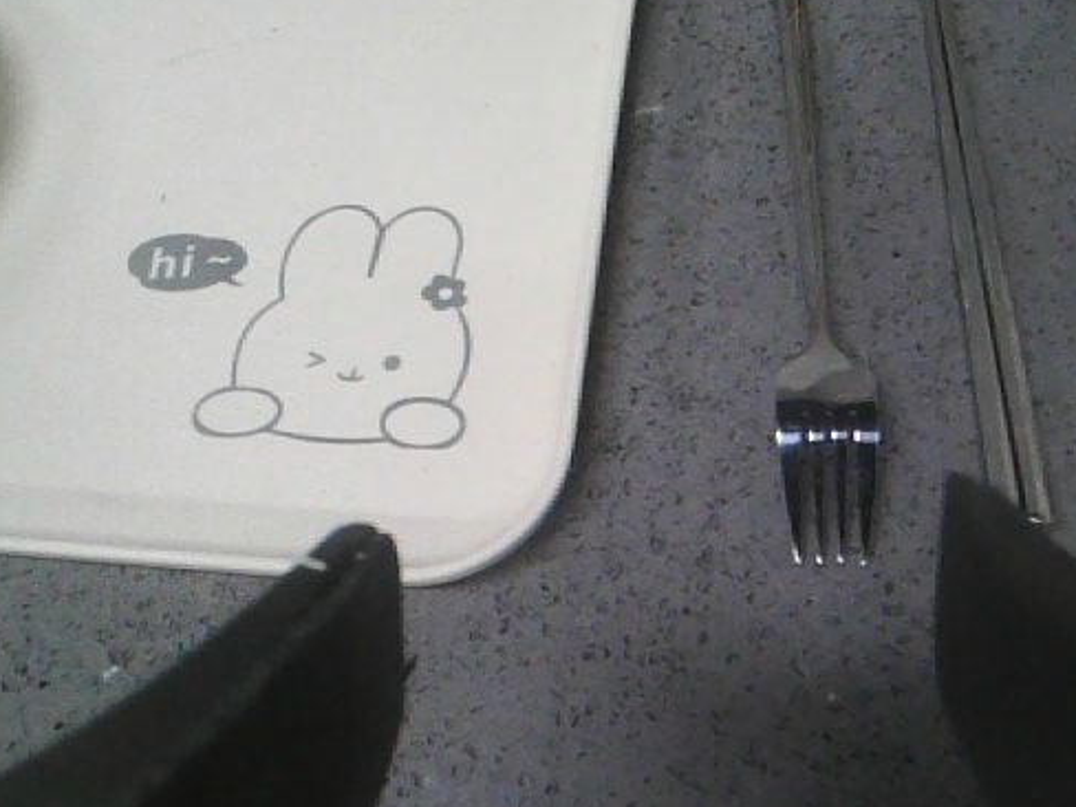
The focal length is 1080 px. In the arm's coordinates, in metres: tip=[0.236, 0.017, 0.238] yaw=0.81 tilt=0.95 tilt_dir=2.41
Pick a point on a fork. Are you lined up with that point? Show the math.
Fork: at (825, 389)
Going straight down, the gripper lands at: (711, 801)
Gap right in the image ≈ 0.032 m
Gap up in the image ≈ 0.088 m
Image right, in the arm's axes = (cos(yaw), sin(yaw)) = (cos(0.81), sin(0.81)) = (0.689, 0.724)
Image up, in the arm's axes = (-sin(yaw), cos(yaw)) = (-0.724, 0.689)
Move = gap right × image right + gap up × image up = 0.032 × (0.689, 0.724) + 0.088 × (-0.724, 0.689) = (-0.042, 0.084) m
Goal = tip + move = (0.236, 0.017) + (-0.042, 0.084) = (0.194, 0.101) m
Distance to move = √((-0.042)² + 0.084²) = 0.094 m
Lined up (within 0.02 m)? 0.094 ≥ 0.02, so no
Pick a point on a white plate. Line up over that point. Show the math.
White plate: at (331, 29)
Going straight down, the gripper lands at: (711, 801)
Gap right in the image ≈ -0.108 m
Gap up in the image ≈ 0.221 m
Image right, in the arm's axes = (cos(yaw), sin(yaw)) = (cos(0.81), sin(0.81)) = (0.689, 0.724)
Image up, in the arm's axes = (-sin(yaw), cos(yaw)) = (-0.724, 0.689)
Move = gap right × image right + gap up × image up = -0.108 × (0.689, 0.724) + 0.221 × (-0.724, 0.689) = (-0.234, 0.074) m
Goal = tip + move = (0.236, 0.017) + (-0.234, 0.074) = (0.002, 0.091) m
Distance to move = √((-0.234)² + 0.074²) = 0.245 m
Lined up before moving (within 0.02 m)? 0.245 ≥ 0.02, so no
